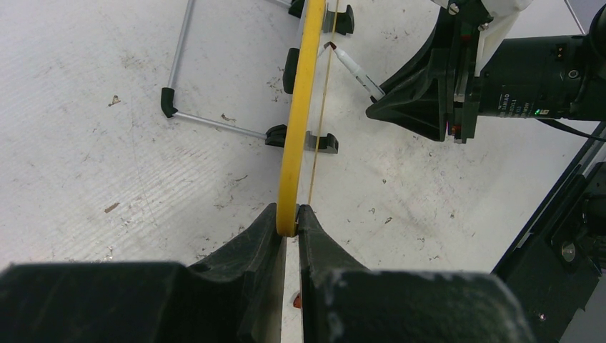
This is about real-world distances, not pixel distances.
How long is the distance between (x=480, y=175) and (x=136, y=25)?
43.4 cm

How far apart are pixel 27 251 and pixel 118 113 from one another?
12.8 cm

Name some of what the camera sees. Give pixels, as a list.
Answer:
- wire stand (207, 121)

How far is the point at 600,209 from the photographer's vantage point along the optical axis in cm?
44.3

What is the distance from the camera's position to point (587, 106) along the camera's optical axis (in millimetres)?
200

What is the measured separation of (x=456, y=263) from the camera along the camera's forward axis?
0.383m

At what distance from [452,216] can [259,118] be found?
26.8cm

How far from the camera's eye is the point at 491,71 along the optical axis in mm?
213

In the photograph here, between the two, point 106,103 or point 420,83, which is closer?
point 420,83

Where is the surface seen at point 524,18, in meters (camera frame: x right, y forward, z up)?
(0.342, 0.468, 0.241)

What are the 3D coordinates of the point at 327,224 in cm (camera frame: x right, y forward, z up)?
(2.8, 32.7, -5.2)

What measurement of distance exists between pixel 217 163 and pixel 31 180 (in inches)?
5.70

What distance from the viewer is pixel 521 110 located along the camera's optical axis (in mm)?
218

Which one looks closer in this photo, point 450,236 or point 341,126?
point 341,126

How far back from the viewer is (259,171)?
306 mm

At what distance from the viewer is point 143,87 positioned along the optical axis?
276mm

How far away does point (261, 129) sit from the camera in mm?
311

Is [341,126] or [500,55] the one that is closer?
[500,55]
